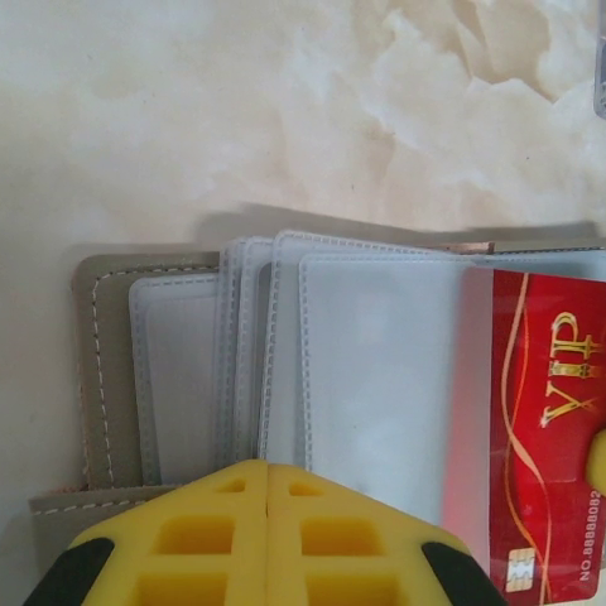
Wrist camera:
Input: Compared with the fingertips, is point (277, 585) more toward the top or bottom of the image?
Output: bottom
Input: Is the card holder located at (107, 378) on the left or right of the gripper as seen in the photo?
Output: left
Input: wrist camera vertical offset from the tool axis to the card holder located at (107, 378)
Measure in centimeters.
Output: 2.2 up
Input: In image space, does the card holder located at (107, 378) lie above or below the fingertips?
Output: above
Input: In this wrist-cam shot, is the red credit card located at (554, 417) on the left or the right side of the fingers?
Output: right
